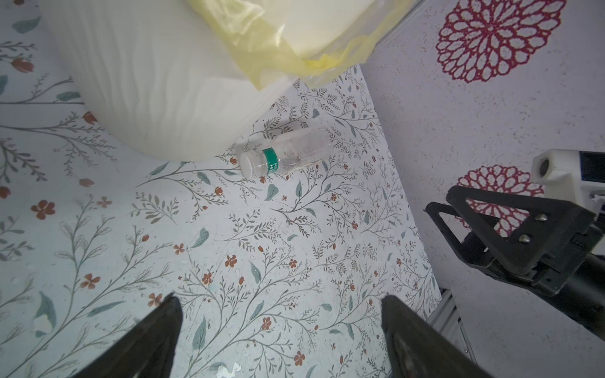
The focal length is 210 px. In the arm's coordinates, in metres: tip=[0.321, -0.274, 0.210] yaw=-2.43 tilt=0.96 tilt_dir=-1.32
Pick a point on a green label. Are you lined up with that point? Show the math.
Green label: pixel (269, 154)
Where the gripper would land if it went straight down: (190, 287)
Error right in the picture: about 0.081 m
Error up in the picture: about 0.175 m
Picture right, in the arm's axes = (cos(yaw), sin(yaw)) = (cos(-2.43), sin(-2.43)) = (-0.757, -0.653)
Picture up, in the arm's axes = (-sin(yaw), cos(yaw)) = (0.653, -0.757)
Move = error right * picture right + error up * picture up = 0.081 * (-0.757, -0.653) + 0.175 * (0.653, -0.757) = (0.053, -0.185) m
New position = tip + move = (0.321, -0.274) + (0.053, -0.185) = (0.374, -0.459) m
Length of the move = sqrt(0.053^2 + (-0.185)^2) = 0.192 m
Lined up (within 0.02 m)? 0.192 >= 0.02, so no
